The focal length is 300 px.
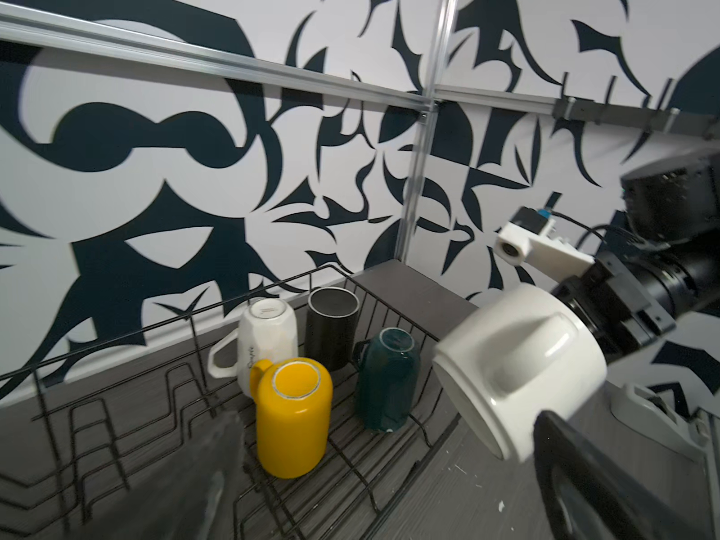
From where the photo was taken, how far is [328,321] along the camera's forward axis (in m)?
0.44

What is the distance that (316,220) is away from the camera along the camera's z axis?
703mm

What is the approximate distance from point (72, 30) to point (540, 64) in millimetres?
745

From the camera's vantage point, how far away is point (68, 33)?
1.117ft

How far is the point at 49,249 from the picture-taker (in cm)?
42.2

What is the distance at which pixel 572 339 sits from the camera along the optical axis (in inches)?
5.88

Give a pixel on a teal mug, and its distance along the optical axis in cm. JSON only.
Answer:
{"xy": [388, 378], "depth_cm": 37.5}

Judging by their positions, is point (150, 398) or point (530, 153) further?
point (530, 153)

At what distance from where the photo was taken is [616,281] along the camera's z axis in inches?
8.21

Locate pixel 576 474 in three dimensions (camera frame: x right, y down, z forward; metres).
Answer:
(0.052, 0.046, 0.070)

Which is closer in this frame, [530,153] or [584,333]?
[584,333]

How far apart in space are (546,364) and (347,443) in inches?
12.82

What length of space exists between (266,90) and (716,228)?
594 mm

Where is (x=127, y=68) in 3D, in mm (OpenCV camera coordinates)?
(-293, -239, 398)

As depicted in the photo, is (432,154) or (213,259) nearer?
(213,259)

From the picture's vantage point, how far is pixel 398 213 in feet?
2.95

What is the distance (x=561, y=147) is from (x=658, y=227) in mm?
458

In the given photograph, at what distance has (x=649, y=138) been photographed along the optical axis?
1.611 feet
